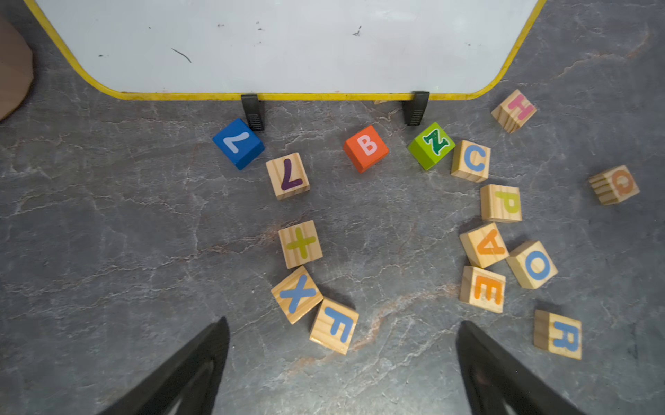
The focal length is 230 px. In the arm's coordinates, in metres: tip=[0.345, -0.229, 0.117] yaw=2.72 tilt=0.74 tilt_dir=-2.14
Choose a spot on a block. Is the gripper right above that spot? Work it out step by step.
Block: pixel (336, 322)
Where the gripper would land: (318, 305)
Gap right in the image ≈ 0.014 m
Gap up in the image ≈ -0.011 m
Image right, in the arm's axes = (cos(yaw), sin(yaw)) = (cos(2.72), sin(2.72)) = (-0.912, 0.409)
Image up, in the arm's axes = (-sin(yaw), cos(yaw)) = (-0.409, -0.912)
Move = gap right × image right + gap up × image up = 0.014 × (-0.912, 0.409) + (-0.011) × (-0.409, -0.912) = (-0.008, 0.016) m
Target = tip + move = (0.345, -0.229) + (-0.008, 0.016) = (0.337, -0.213) m
Length of the move = √((-0.008)² + 0.016²) = 0.018 m
Lined up (within 0.02 m)? 0.018 < 0.02, so yes
